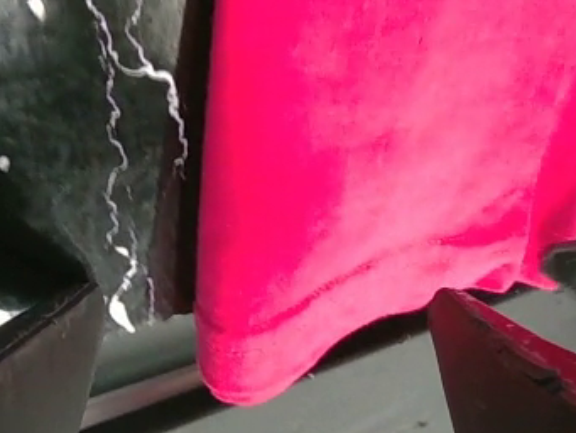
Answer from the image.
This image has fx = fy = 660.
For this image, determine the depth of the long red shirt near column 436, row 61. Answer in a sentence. From the viewpoint of this photo, the long red shirt near column 436, row 61 is 16.4 cm away.
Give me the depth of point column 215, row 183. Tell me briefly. Point column 215, row 183 is at a depth of 14.2 cm.
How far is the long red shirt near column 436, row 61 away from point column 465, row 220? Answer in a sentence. Measured in 3D, the distance from the long red shirt near column 436, row 61 to point column 465, row 220 is 6.1 cm.
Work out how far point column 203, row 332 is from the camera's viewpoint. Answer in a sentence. Measured from the camera, point column 203, row 332 is 16.0 cm away.
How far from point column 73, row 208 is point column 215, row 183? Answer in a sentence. The estimated distance from point column 73, row 208 to point column 215, row 183 is 3.0 cm.
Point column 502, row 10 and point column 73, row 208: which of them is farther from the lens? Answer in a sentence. Comparing point column 73, row 208 and point column 502, row 10, the more distant object is point column 502, row 10.
